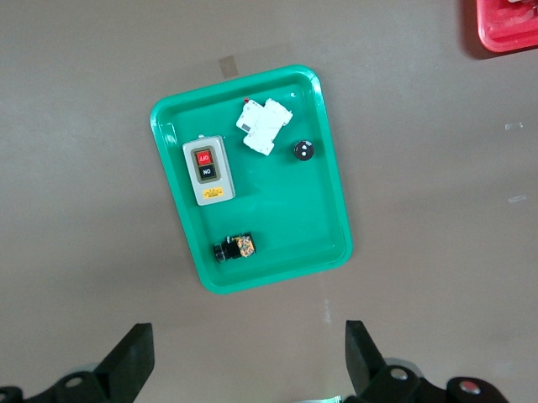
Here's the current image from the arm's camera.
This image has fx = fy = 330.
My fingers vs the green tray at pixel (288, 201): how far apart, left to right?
Right by 3.8 cm.
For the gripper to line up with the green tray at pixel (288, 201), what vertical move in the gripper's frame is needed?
Up by 3.3 cm.
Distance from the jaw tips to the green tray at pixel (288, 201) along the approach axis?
39.3 cm.
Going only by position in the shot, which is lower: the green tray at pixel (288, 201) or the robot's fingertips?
The robot's fingertips.
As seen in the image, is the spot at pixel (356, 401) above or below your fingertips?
Below.
